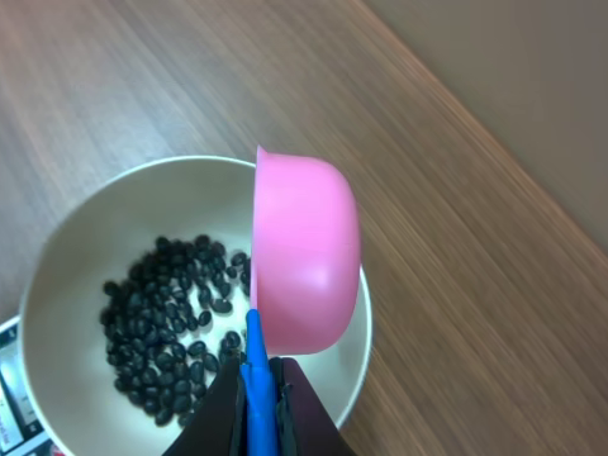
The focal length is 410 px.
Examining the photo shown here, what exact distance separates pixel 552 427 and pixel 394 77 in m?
0.33

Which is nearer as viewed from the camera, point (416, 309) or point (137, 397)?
point (137, 397)

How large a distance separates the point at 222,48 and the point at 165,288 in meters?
0.26

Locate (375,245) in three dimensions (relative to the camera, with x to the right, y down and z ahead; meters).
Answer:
(0.057, 0.014, 0.343)

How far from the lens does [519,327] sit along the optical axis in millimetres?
339

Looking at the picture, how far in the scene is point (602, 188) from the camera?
366 mm

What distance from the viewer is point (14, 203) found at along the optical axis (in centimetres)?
29.6

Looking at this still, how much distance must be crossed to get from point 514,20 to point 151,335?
37.2 cm

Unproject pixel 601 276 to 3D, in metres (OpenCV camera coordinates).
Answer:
(0.250, 0.041, 0.372)

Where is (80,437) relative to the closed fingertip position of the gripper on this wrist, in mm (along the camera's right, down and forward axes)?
(-90, 59, 78)

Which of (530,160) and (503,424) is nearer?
(503,424)

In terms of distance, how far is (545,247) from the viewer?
0.37m

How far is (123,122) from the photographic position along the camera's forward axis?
1.124 ft

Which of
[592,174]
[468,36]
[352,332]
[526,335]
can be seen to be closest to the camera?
[352,332]

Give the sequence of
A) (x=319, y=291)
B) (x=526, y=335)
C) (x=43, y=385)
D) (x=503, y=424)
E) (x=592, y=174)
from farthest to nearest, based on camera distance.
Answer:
1. (x=592, y=174)
2. (x=526, y=335)
3. (x=503, y=424)
4. (x=43, y=385)
5. (x=319, y=291)

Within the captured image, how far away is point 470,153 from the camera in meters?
0.40

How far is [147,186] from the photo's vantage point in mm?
228

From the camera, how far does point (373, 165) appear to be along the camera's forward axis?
375 millimetres

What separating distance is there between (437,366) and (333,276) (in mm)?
231

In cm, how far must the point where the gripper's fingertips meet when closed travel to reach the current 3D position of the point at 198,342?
15.8

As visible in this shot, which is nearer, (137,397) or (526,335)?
(137,397)

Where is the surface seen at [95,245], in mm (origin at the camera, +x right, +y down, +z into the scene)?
(-118, 10, 221)

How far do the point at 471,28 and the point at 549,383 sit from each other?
0.31m

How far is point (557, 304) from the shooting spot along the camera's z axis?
1.160ft

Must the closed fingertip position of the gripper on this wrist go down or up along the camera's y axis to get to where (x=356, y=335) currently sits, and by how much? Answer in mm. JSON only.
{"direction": "down", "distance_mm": 20}

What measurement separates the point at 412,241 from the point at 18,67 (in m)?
0.38

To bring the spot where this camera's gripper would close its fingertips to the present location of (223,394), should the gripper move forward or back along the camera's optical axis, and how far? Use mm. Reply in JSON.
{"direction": "back", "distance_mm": 23}
